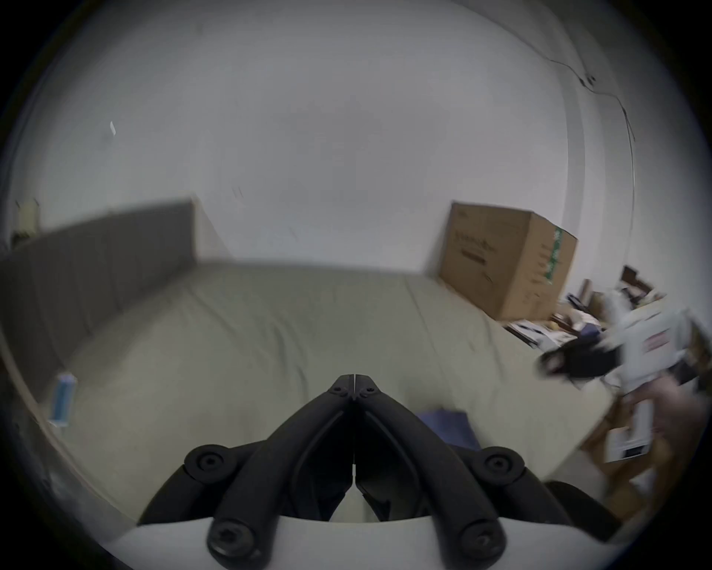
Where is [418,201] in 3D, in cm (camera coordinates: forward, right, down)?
(112.6, 35.7, -49.1)

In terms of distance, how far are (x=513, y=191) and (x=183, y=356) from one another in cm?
194.8

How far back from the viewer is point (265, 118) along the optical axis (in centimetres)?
80.2

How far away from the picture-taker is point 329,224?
1105 mm

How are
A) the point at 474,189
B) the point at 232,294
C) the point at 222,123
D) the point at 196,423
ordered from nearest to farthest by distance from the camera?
the point at 196,423, the point at 232,294, the point at 222,123, the point at 474,189

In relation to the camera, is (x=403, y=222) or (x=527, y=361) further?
(x=403, y=222)

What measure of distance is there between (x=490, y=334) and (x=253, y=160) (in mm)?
1330

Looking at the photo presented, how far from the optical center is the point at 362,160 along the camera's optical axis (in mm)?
989

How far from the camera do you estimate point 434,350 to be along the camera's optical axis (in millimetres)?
522

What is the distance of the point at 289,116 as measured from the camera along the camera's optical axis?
32.43 inches

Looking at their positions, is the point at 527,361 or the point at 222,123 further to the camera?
the point at 222,123

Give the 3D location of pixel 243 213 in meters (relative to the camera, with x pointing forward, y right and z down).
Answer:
(0.993, -0.611, -0.392)

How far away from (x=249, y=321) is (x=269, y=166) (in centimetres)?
84.3

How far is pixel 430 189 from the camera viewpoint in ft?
3.628

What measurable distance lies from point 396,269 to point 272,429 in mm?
1080

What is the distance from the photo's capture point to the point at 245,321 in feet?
1.659

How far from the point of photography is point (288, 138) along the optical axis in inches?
34.50

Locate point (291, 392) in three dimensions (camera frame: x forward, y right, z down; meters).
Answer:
(0.340, -0.117, 0.193)

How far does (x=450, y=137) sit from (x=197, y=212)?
152.8 cm

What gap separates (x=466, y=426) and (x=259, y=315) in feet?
1.853

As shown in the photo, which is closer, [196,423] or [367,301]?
[196,423]

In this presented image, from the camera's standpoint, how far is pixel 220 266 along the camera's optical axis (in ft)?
2.706

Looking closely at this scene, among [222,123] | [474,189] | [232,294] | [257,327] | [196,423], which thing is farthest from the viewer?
[474,189]
